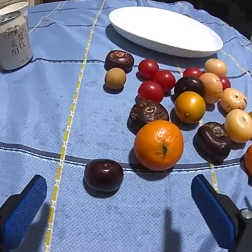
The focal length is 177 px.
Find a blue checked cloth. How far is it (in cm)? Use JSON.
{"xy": [6, 116], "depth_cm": 19.2}
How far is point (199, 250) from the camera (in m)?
0.118
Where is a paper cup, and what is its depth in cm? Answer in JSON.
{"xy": [13, 8], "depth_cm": 25.0}
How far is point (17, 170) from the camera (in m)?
0.154
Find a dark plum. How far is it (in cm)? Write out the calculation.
Location: (103, 174)
Edge pixels: (83, 175), (123, 175)
Size in pixels = 123 - 83 = 40 px
Actual size ~ 3.3 cm
Depth = focal length * actual size / size in pixels = 177 * 3.3 / 40 = 14.6 cm
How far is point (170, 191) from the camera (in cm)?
15.5
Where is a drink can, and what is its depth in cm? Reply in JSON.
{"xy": [11, 40], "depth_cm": 20.9}
